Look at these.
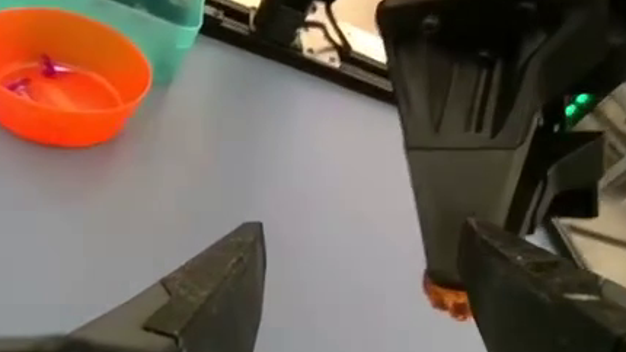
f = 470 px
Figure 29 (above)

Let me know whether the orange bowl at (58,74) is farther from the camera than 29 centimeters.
Yep
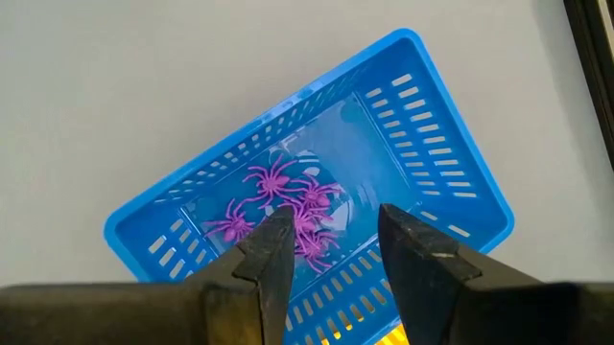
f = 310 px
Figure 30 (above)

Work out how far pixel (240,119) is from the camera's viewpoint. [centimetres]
Close to 17.7 centimeters.
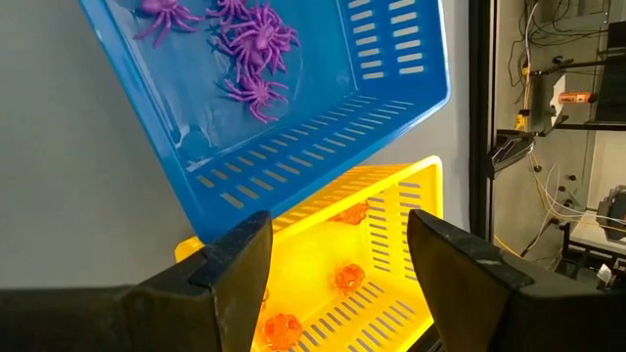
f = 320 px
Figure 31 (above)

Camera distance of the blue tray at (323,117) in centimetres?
Its depth is about 18.0 centimeters.
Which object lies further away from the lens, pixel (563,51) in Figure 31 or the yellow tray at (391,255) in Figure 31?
Pixel (563,51) in Figure 31 is the more distant one.
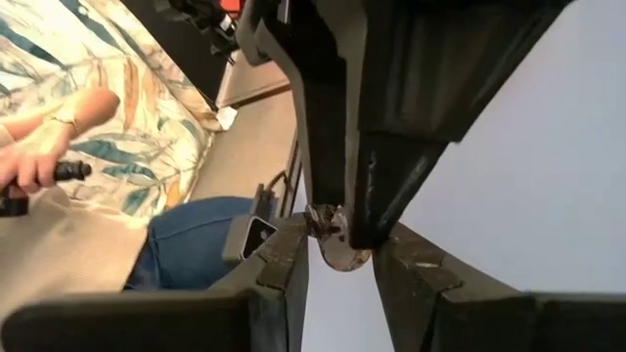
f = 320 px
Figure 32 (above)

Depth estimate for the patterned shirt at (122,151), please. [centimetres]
That's 167.9 centimeters.
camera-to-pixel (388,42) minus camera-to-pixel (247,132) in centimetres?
Just about -189.2 centimeters.
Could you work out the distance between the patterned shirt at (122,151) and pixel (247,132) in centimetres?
It comes to 68.5 centimeters.
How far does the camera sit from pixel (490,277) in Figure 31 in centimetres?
Depth: 6.5 centimeters.
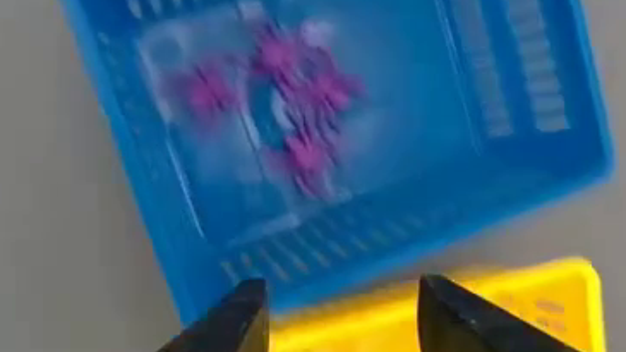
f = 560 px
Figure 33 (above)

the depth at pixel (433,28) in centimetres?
Estimated at 23.1 centimeters.
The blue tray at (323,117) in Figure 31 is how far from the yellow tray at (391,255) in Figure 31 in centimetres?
Estimated: 11.2 centimeters.
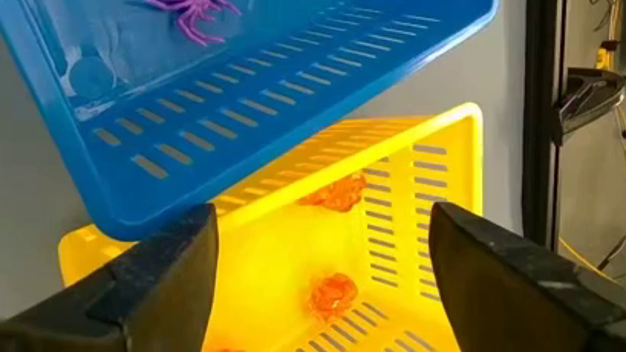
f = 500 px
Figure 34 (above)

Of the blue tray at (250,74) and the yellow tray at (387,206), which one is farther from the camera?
The yellow tray is further.
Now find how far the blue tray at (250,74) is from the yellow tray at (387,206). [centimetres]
About 9.5 centimeters apart.
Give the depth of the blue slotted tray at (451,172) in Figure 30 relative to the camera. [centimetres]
Around 16.3 centimeters.
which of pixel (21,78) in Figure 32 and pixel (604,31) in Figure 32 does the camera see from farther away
Pixel (21,78) in Figure 32 sits farther back.
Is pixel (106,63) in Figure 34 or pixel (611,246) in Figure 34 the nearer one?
Pixel (106,63) in Figure 34 is the nearer one.
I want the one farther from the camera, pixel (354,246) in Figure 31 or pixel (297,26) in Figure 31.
I'd go with pixel (354,246) in Figure 31.
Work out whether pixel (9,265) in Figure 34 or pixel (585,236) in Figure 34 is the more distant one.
That would be pixel (585,236) in Figure 34.
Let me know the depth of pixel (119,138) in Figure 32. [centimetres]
The depth is 166.1 centimeters.
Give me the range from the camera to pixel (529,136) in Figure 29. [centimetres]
Depth: 11.7 centimeters.
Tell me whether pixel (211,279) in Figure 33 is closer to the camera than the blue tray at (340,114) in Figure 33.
Yep
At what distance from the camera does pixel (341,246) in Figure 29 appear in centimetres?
That's 40.0 centimeters.
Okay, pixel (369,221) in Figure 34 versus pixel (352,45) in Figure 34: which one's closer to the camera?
That would be pixel (352,45) in Figure 34.
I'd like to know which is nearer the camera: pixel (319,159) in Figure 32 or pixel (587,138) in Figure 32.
Pixel (319,159) in Figure 32, I think.
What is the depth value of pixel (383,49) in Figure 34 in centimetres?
Close to 15.8 centimeters.
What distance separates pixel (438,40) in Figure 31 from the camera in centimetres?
The depth is 16.4 centimeters.
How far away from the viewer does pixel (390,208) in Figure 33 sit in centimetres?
Depth: 20.8 centimeters.
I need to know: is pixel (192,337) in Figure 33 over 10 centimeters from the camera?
Nope
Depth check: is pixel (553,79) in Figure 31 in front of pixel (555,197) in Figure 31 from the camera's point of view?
Yep
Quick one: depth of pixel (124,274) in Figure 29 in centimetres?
29.4 centimeters from the camera.
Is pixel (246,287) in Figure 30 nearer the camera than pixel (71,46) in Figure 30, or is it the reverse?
Pixel (246,287) in Figure 30 is closest.
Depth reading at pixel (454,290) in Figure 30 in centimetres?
Depth: 6.1 centimeters.
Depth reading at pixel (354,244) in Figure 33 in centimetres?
18.5 centimeters from the camera.
